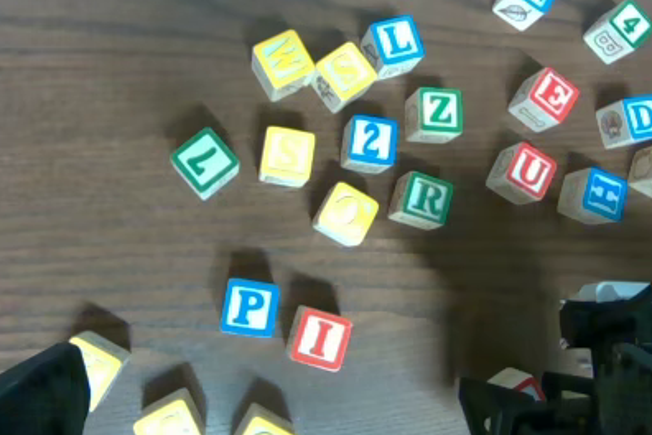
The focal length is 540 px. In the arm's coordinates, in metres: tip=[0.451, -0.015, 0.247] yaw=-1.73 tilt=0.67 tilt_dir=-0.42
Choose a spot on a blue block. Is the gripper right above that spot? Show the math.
Blue block: at (252, 295)
Where the gripper would land: (256, 316)
Offset right in the picture ≈ -0.003 m
Offset up in the picture ≈ 0.011 m
Picture right, in the arm's axes = (cos(yaw), sin(yaw)) = (cos(-1.73), sin(-1.73)) = (-0.159, -0.987)
Picture up, in the arm's axes = (-sin(yaw), cos(yaw)) = (0.987, -0.159)
Move = offset right × picture right + offset up × picture up = -0.003 × (-0.159, -0.987) + 0.011 × (0.987, -0.159) = (0.011, 0.001) m
New position = tip + move = (0.451, -0.015) + (0.011, 0.001) = (0.462, -0.014) m
Distance to move = √(0.011² + 0.001²) = 0.011 m
Lined up (within 0.02 m)? 0.011 < 0.02, so yes
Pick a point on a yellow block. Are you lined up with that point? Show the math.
Yellow block: at (167, 430)
Where the gripper would land: (256, 316)
Offset right in the picture ≈ -0.046 m
Offset up in the picture ≈ -0.062 m
Picture right, in the arm's axes = (cos(yaw), sin(yaw)) = (cos(-1.73), sin(-1.73)) = (-0.159, -0.987)
Picture up, in the arm's axes = (-sin(yaw), cos(yaw)) = (0.987, -0.159)
Move = offset right × picture right + offset up × picture up = -0.046 × (-0.159, -0.987) + (-0.062) × (0.987, -0.159) = (-0.054, 0.055) m
New position = tip + move = (0.451, -0.015) + (-0.054, 0.055) = (0.397, 0.040) m
Distance to move = √((-0.054)² + 0.055²) = 0.077 m
Lined up (within 0.02 m)? 0.077 ≥ 0.02, so no
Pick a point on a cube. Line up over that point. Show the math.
Cube: at (618, 35)
Where the gripper would land: (256, 316)
Offset right in the picture ≈ 0.256 m
Offset up in the picture ≈ 0.202 m
Picture right, in the arm's axes = (cos(yaw), sin(yaw)) = (cos(-1.73), sin(-1.73)) = (-0.159, -0.987)
Picture up, in the arm's axes = (-sin(yaw), cos(yaw)) = (0.987, -0.159)
Move = offset right × picture right + offset up × picture up = 0.256 × (-0.159, -0.987) + 0.202 × (0.987, -0.159) = (0.159, -0.285) m
New position = tip + move = (0.451, -0.015) + (0.159, -0.285) = (0.610, -0.300) m
Distance to move = √(0.159² + (-0.285)²) = 0.326 m
Lined up before the move (within 0.02 m)? 0.326 ≥ 0.02, so no
